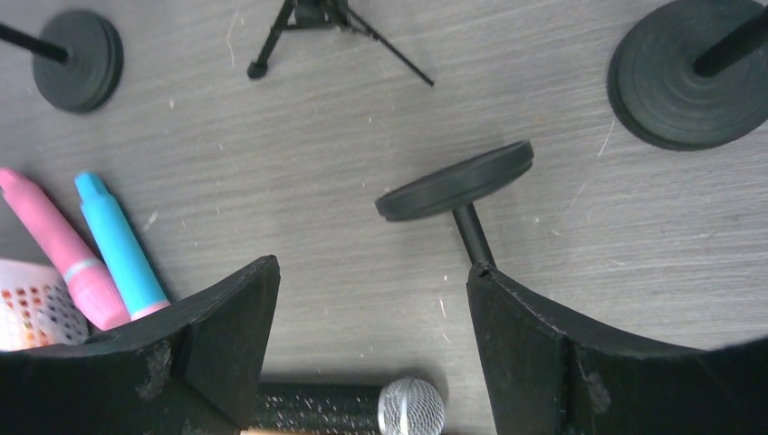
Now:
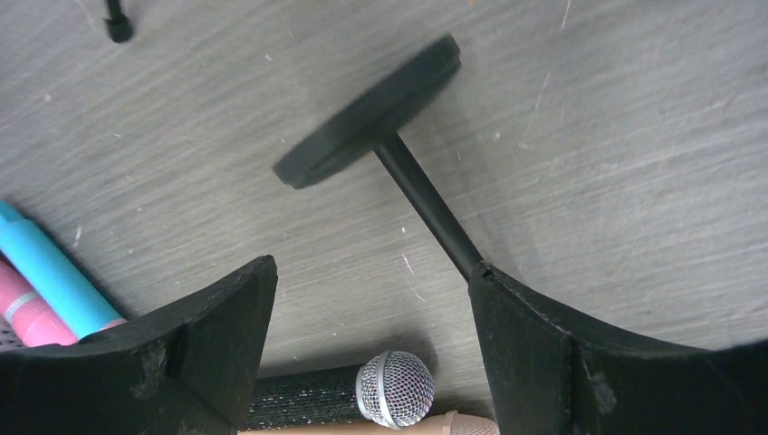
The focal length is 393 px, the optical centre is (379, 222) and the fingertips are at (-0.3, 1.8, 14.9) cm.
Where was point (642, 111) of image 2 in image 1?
[648, 228]
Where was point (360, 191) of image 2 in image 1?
[418, 239]
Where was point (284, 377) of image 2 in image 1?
[307, 386]
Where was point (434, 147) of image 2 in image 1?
[486, 218]
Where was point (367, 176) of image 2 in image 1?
[432, 228]
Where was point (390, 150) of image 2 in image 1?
[469, 212]
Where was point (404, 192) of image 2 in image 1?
[465, 245]
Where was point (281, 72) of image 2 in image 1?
[377, 133]
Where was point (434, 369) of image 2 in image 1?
[445, 403]
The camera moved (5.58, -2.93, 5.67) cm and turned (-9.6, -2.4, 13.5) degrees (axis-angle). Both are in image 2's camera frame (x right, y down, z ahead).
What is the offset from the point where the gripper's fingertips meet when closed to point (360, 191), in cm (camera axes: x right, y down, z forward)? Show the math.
Match in image 1: (418, 239)
Lens distortion: small
With the camera's turn undone = (418, 239) rotated by (9.6, 2.4, -13.5) degrees = (430, 162)
Shift in x = 430 - 360 = 70 px
Pixels from centre = 430 - 379 = 51 px
Depth = (focal length · move right - pixels from centre · move ahead) / shift = (393 · 5.58 - 51 · 5.67) / 70 = (2192.94 - 289.17) / 70 = 1903.77 / 70 = 27.2 cm
Right of the camera = (x - centre x) · depth / focal length = (360 - 379) · 27.2 / 393 = -1.3 cm
Down from the camera = (y - centre y) · depth / focal length = (191 - 222) · 27.2 / 393 = -2.1 cm
Offset = (right, down, depth) - fingertips = (-1.3, -2.1, 27.2) - (-0.3, 1.8, 14.9) = (-1.0, -3.9, 12.3) cm
Between the fingers? no
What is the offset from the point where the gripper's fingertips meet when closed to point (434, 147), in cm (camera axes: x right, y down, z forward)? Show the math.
Match in image 1: (486, 218)
Lens distortion: small
With the camera's turn undone = (486, 218) rotated by (9.6, 2.4, -13.5) degrees = (494, 124)
Shift in x = 494 - 434 = 60 px
Pixels from centre = 494 - 379 = 115 px
Depth = (focal length · move right - pixels from centre · move ahead) / shift = (393 · 5.58 - 115 · 5.67) / 60 = (2192.94 - 652.05) / 60 = 1540.89 / 60 = 25.7 cm
Right of the camera = (x - centre x) · depth / focal length = (434 - 379) · 25.7 / 393 = 3.6 cm
Down from the camera = (y - centre y) · depth / focal length = (147 - 222) · 25.7 / 393 = -4.9 cm
Offset = (right, down, depth) - fingertips = (3.6, -4.9, 25.7) - (-0.3, 1.8, 14.9) = (3.9, -6.7, 10.8) cm
Between the fingers? no
